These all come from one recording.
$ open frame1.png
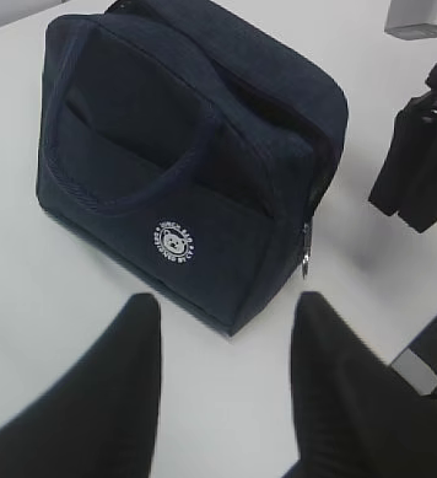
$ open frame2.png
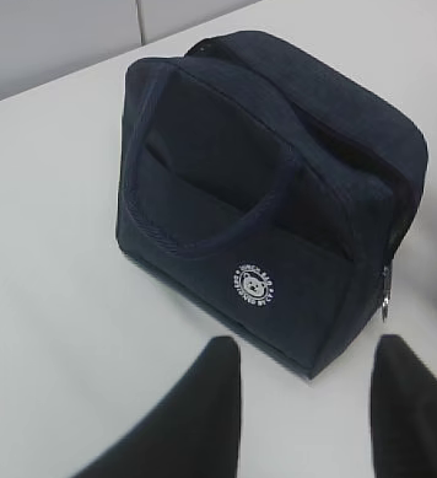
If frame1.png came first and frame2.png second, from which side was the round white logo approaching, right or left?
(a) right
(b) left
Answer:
(b) left
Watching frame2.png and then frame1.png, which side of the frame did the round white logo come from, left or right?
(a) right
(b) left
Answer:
(a) right
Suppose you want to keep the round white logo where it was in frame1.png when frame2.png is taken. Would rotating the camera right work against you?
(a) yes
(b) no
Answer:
(b) no
